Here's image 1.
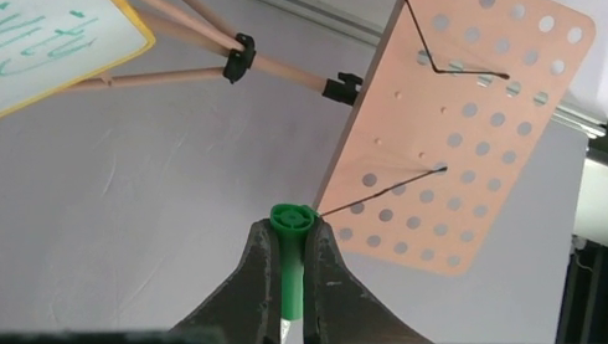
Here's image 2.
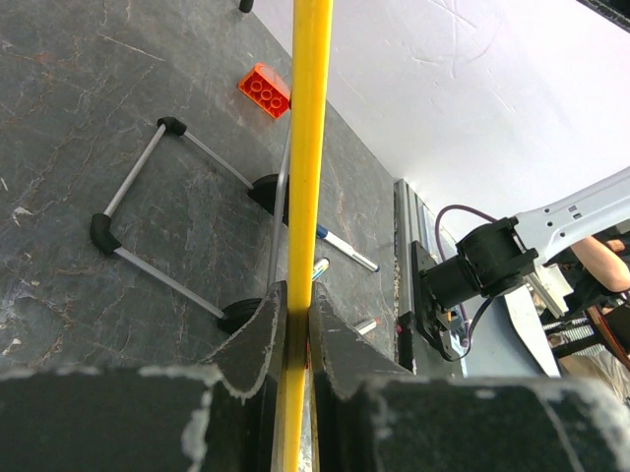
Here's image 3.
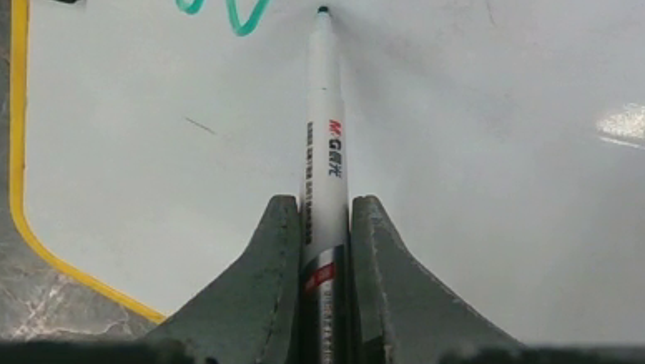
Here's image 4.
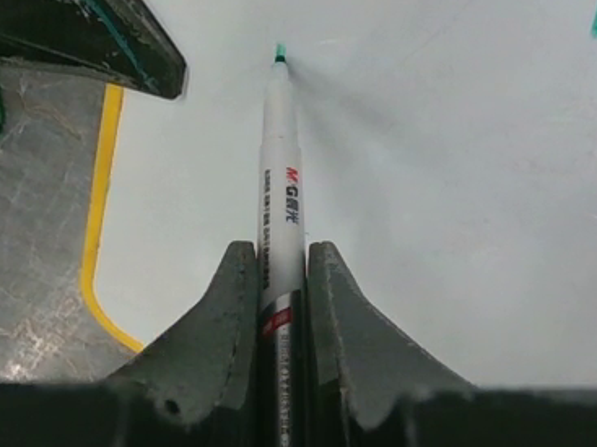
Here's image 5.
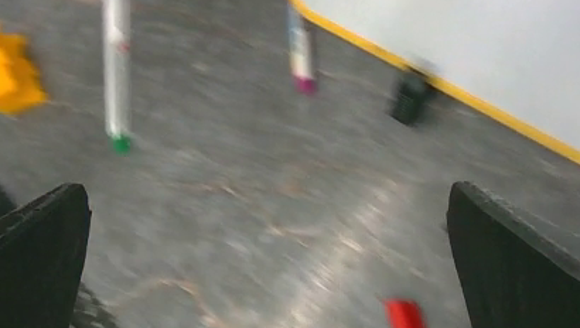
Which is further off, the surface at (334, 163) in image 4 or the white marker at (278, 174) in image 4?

the surface at (334, 163) in image 4

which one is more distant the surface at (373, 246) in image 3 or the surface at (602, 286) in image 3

the surface at (602, 286) in image 3

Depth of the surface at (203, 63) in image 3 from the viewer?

21.2 cm

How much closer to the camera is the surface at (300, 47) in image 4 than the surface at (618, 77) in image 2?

52.5 cm

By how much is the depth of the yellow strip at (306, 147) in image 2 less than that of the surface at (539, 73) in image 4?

7.5 cm

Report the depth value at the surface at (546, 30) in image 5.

26.3 cm

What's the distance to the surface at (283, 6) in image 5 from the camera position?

38.7 cm

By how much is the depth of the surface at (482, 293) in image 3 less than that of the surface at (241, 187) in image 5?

15.2 cm

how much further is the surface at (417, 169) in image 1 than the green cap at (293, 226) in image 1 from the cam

57.4 cm

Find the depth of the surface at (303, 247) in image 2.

10.0 cm

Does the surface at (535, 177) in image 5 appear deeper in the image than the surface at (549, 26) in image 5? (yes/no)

yes

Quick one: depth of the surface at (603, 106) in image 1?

94.5 cm

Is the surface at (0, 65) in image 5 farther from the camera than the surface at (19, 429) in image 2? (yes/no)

yes

